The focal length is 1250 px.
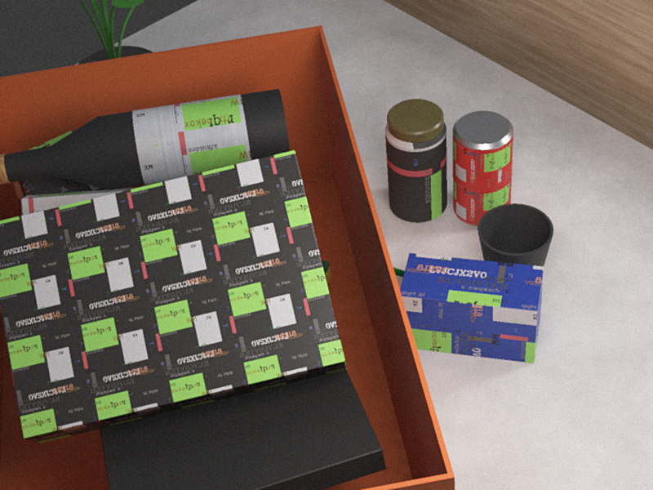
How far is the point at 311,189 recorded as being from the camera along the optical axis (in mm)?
1483

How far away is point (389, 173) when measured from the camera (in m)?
1.399

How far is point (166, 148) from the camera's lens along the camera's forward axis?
1234 mm

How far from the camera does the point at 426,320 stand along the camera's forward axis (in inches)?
49.61

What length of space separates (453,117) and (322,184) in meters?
0.202

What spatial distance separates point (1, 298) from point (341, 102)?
1.276 ft

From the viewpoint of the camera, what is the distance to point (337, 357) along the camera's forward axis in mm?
1055

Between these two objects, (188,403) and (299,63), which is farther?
(299,63)

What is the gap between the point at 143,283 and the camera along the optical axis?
3.540ft

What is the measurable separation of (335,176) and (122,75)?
0.916 feet

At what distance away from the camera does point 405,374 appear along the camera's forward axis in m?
1.087

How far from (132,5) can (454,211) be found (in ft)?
1.426

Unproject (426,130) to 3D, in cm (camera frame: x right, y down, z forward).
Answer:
(10.7, -12.3, 133.7)

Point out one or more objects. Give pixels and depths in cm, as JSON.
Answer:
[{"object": "cup", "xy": [515, 234], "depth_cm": 135.1}, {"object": "jar", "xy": [416, 160], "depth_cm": 135.8}]

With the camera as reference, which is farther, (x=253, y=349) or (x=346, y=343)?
(x=346, y=343)

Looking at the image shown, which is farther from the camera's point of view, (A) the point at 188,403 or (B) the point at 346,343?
(B) the point at 346,343

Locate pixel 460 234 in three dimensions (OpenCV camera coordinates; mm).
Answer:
(152, -12, 1413)

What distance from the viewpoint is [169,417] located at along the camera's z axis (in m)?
1.092
